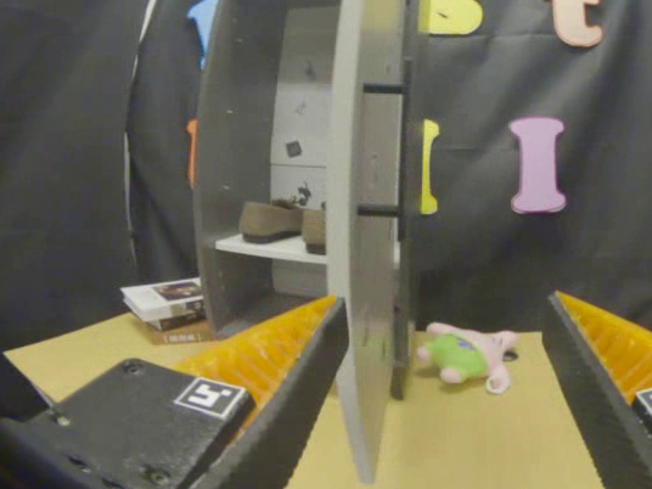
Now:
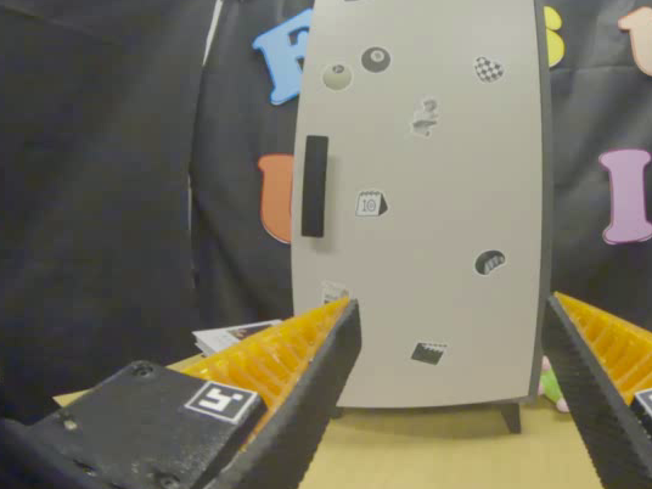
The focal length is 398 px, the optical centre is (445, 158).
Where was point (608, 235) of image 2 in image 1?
[516, 204]
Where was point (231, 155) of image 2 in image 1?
[164, 120]
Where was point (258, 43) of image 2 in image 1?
[192, 13]
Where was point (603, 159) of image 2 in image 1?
[514, 127]
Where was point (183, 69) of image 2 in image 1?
[123, 42]
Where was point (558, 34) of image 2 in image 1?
[478, 2]
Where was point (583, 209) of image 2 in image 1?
[491, 176]
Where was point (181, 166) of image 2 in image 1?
[119, 133]
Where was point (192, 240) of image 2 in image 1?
[130, 203]
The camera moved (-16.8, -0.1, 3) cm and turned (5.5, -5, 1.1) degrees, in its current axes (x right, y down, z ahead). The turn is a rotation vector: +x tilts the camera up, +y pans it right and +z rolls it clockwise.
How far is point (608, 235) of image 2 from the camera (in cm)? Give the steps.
Same point in image 1: (516, 204)
Lens distortion: too large to triangulate
Depth by eye ≈ 110.0 cm
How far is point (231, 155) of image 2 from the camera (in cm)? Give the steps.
Same point in image 1: (164, 120)
Lens distortion: too large to triangulate
Depth by eye ≈ 115.9 cm
